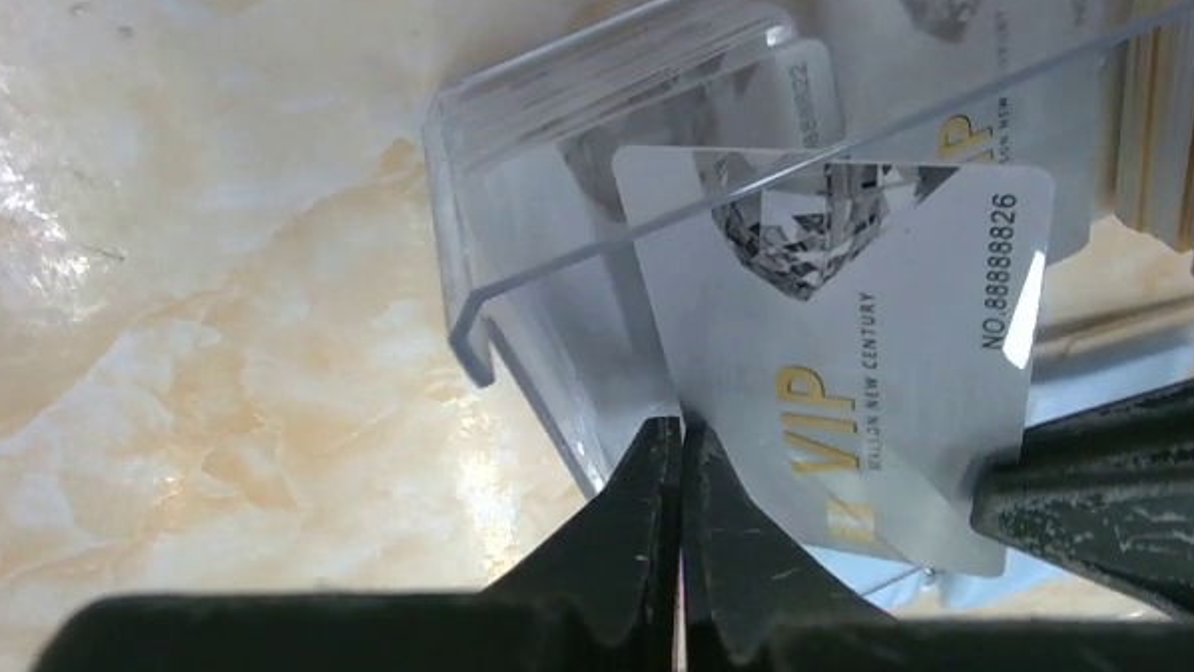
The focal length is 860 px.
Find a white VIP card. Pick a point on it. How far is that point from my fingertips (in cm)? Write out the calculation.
Where the fingertips would meet: at (678, 449), depth ≈ 14.9 cm
White VIP card: at (842, 292), depth ≈ 11.8 cm
Forward = object depth - fingertip depth = 11.8 - 14.9 = -3.1 cm
Right of the fingertips ≈ 2.2 cm
Down from the fingertips ≈ -2.5 cm
Straight-line distance = √(forward² + right² + down²) = √((-3.1)² + 2.2² + (-2.5)²) = 4.5 cm
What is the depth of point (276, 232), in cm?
14.8
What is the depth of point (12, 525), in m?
0.167
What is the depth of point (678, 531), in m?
0.100
